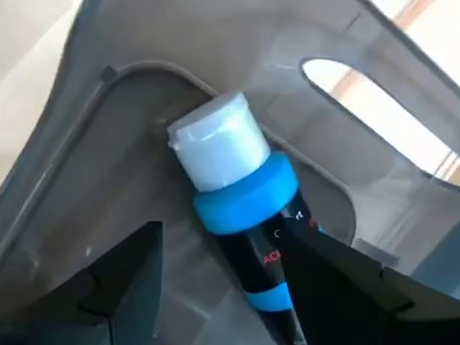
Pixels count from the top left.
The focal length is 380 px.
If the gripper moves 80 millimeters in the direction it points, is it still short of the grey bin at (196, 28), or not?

no

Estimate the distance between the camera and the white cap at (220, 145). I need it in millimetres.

About 114 millimeters.

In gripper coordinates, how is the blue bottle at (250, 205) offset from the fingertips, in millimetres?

Move the gripper 7 millimeters to the right, 5 millimeters up and 7 millimeters forward.

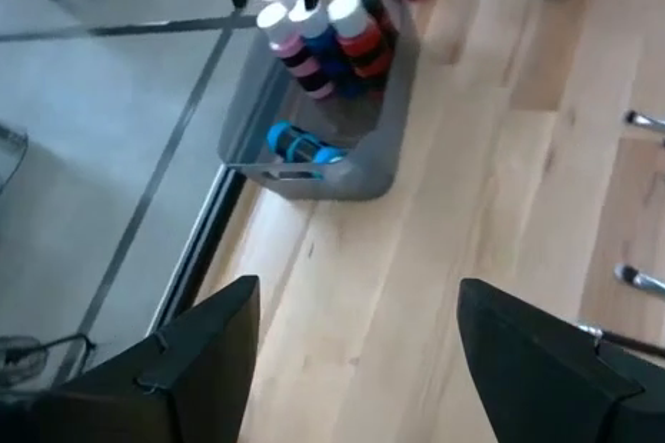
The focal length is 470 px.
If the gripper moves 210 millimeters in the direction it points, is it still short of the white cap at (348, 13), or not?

yes

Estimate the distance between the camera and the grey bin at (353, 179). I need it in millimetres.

About 373 millimeters.

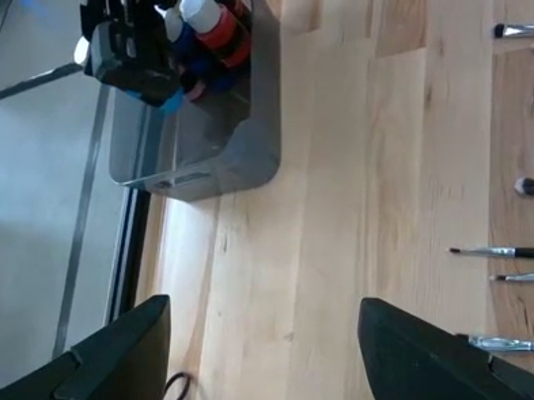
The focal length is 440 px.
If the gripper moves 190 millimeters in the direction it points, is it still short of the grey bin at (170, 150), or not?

yes

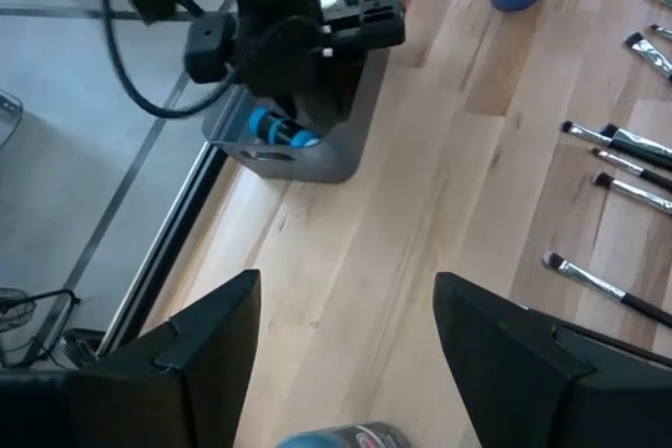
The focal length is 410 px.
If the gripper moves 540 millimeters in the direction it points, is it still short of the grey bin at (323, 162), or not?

no

